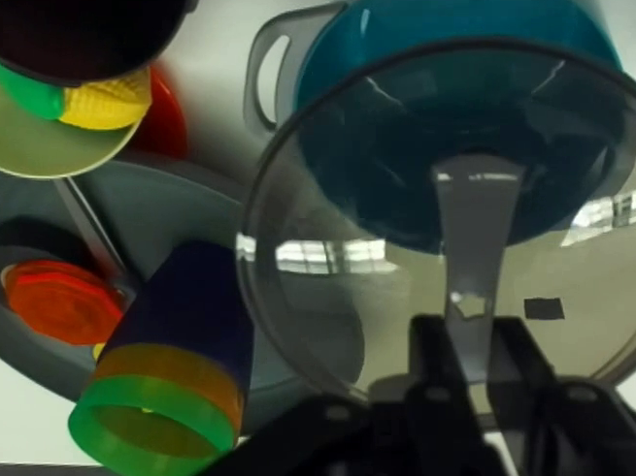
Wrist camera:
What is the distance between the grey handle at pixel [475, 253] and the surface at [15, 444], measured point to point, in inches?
roughly 21.8in
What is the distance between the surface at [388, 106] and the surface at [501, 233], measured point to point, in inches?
roughly 1.4in
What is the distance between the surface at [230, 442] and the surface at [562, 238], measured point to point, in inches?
roughly 8.2in
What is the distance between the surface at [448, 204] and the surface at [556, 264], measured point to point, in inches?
roughly 1.4in
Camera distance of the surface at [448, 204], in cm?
Close to 15.2cm.
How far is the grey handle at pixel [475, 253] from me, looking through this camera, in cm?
Close to 15.6cm.
